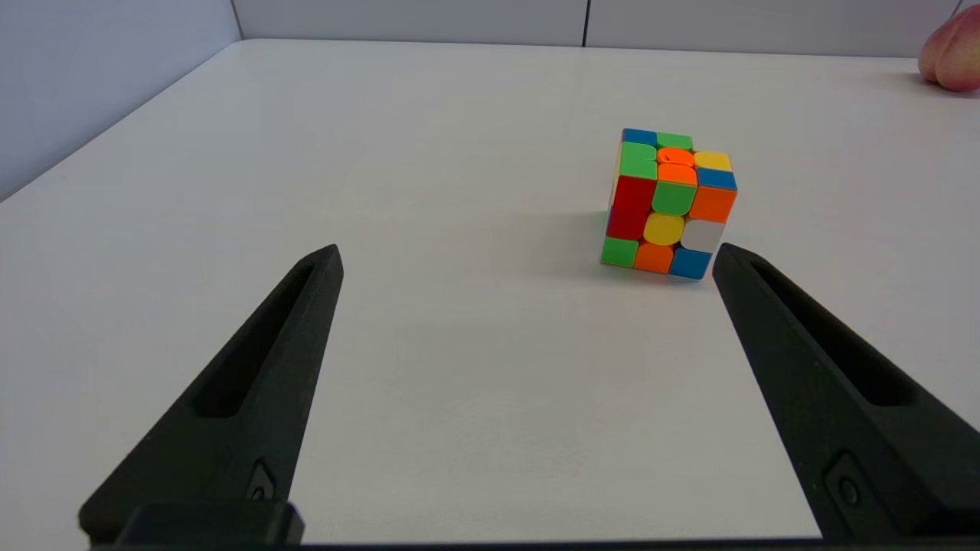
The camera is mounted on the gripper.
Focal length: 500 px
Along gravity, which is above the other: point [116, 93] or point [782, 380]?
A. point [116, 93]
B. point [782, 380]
B
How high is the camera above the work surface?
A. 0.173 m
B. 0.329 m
A
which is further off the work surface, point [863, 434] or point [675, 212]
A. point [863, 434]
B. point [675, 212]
A
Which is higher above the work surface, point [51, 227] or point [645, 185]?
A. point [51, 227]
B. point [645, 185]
B
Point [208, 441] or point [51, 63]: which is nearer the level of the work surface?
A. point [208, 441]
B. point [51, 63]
B
